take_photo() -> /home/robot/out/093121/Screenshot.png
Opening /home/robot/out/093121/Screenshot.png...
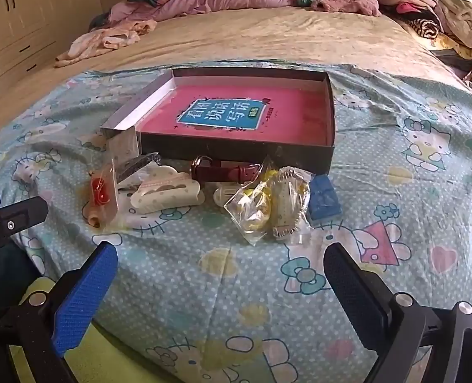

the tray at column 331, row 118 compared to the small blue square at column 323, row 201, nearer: the small blue square
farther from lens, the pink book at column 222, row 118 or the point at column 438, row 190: the pink book at column 222, row 118
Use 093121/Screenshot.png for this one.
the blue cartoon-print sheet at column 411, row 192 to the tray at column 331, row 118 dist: 133 millimeters
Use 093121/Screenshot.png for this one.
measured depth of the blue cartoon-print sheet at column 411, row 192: 237 millimeters
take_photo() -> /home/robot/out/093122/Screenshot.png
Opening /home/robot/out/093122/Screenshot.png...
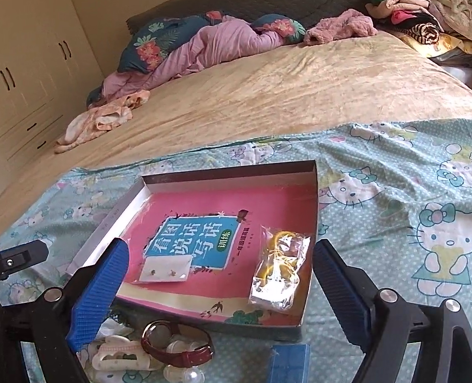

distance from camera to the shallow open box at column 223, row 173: 383 millimeters
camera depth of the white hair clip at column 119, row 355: 200 millimeters
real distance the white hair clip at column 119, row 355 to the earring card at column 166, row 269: 117 millimeters
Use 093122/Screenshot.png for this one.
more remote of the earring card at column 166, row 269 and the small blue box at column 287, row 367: the earring card
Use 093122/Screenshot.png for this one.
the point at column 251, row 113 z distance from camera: 615 millimeters
